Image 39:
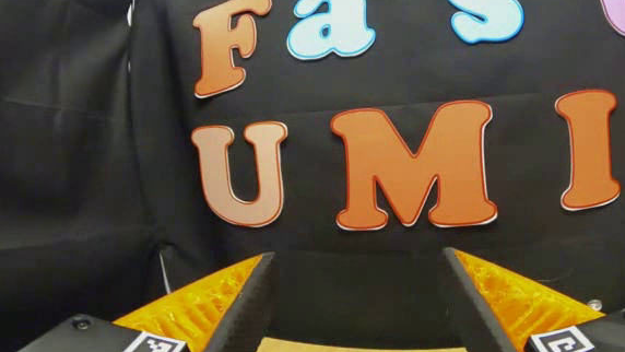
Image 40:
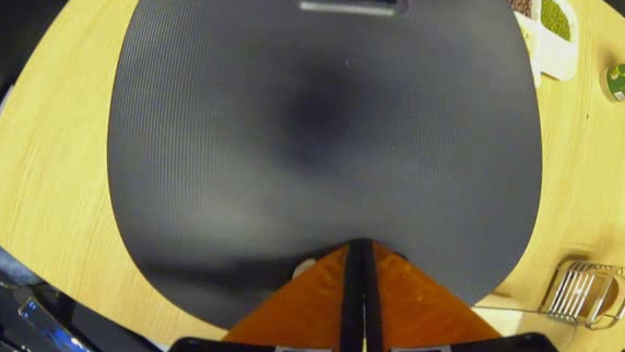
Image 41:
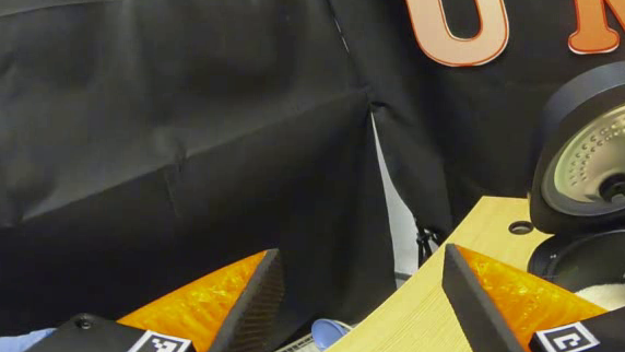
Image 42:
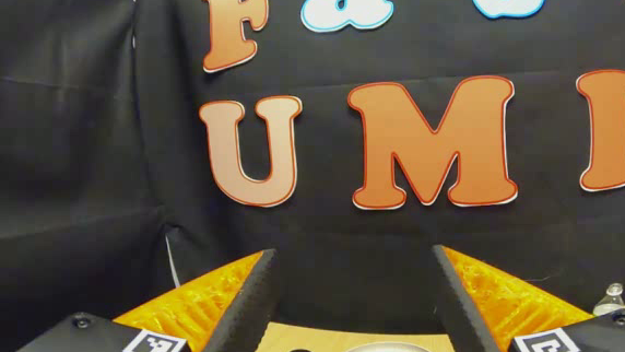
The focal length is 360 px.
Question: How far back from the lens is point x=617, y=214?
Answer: Point x=617, y=214 is at a depth of 53.0 centimetres.

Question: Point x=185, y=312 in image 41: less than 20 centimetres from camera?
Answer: Yes.

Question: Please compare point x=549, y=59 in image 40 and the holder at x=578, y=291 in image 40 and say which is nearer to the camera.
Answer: Checking point x=549, y=59 in image 40 against the holder at x=578, y=291 in image 40, the one with less depth is the holder at x=578, y=291 in image 40.

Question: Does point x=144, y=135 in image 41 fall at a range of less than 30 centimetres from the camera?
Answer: No.

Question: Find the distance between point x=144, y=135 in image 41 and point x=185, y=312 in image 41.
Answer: distance from point x=144, y=135 in image 41 to point x=185, y=312 in image 41 is roughly 59.1 centimetres

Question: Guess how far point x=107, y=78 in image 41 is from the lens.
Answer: The range from the camera to point x=107, y=78 in image 41 is 54.6 centimetres.

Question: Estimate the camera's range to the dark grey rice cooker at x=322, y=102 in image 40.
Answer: The dark grey rice cooker at x=322, y=102 in image 40 lies at roughly 14.1 centimetres from the camera.

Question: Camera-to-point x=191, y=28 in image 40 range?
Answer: The distance from the camera to point x=191, y=28 in image 40 is 13.4 centimetres.

